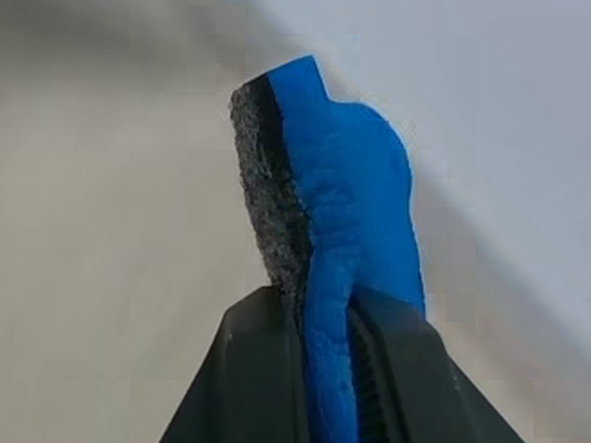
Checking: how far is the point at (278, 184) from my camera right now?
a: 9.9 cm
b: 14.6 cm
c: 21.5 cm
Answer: a: 9.9 cm
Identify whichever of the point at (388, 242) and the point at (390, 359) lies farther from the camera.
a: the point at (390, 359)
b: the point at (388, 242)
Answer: b: the point at (388, 242)
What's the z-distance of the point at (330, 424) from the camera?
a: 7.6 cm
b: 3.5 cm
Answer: a: 7.6 cm
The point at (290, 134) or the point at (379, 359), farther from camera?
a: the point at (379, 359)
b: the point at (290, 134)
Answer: b: the point at (290, 134)
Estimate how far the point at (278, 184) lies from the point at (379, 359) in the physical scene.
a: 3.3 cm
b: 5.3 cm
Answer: a: 3.3 cm
